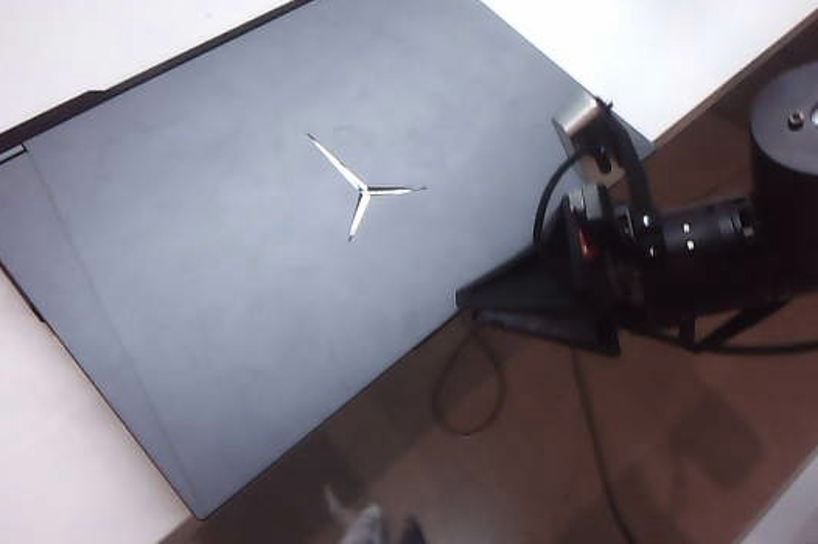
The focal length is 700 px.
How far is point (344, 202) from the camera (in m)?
0.430
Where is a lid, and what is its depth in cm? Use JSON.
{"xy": [260, 243], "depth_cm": 40.8}
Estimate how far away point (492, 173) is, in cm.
45.6
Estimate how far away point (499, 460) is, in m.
1.146
